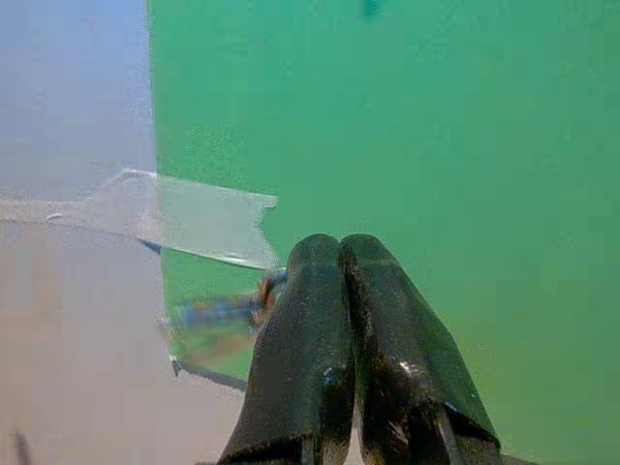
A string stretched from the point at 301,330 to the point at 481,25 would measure 16.0cm.
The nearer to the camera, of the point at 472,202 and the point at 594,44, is the point at 594,44.
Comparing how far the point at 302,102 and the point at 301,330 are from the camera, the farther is the point at 302,102.
